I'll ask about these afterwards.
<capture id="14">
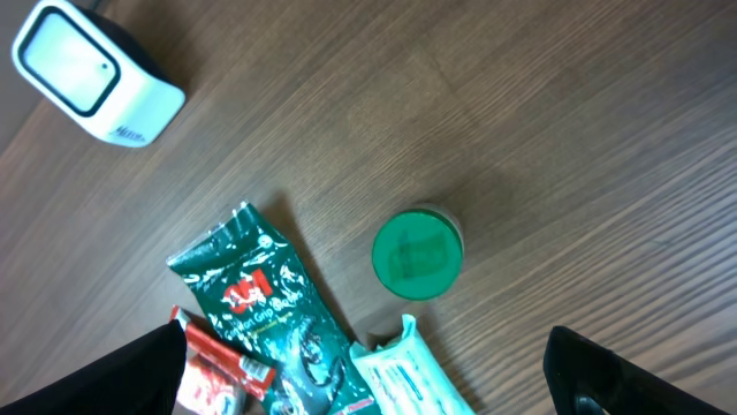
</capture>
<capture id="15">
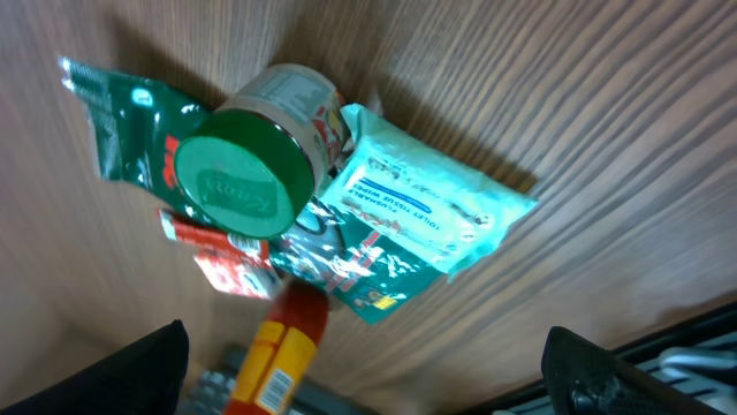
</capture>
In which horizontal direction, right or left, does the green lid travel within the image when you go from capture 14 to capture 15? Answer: left
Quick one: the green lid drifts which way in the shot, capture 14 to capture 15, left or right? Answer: left
